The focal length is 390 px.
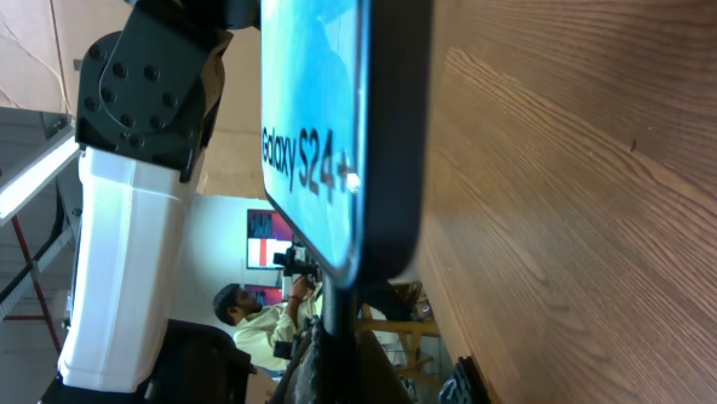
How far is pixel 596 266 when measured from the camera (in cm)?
35.9

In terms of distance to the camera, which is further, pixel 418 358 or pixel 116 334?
pixel 418 358

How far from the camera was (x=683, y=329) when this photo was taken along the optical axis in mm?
280

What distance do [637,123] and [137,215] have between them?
384 mm

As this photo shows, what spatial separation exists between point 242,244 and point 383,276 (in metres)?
3.149

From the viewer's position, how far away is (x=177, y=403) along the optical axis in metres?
0.288

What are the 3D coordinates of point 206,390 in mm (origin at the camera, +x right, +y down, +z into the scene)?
(-119, 147, 303)

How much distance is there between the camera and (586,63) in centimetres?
38.9

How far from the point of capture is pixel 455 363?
22.69 inches

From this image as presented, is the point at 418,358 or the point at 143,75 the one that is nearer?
the point at 143,75

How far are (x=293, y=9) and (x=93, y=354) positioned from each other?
29.2 cm

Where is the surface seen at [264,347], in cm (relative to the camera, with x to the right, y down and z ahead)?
(-43.9, 67.9, 182.6)

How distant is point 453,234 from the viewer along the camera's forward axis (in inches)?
25.45

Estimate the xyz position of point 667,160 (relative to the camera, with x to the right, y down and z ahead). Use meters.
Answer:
(0.236, -0.031, 0.301)

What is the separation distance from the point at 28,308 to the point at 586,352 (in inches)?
162.78

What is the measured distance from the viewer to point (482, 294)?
1.788ft

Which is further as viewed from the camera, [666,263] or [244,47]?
[244,47]

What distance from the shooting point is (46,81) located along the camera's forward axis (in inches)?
25.01

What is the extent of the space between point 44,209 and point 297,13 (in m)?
3.964

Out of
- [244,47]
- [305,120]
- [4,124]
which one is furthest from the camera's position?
[4,124]

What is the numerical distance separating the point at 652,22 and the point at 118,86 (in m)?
0.393

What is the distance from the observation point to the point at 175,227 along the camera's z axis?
0.793ft

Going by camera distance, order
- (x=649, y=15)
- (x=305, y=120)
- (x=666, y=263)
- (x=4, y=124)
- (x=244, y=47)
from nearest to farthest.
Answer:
(x=305, y=120)
(x=666, y=263)
(x=649, y=15)
(x=244, y=47)
(x=4, y=124)
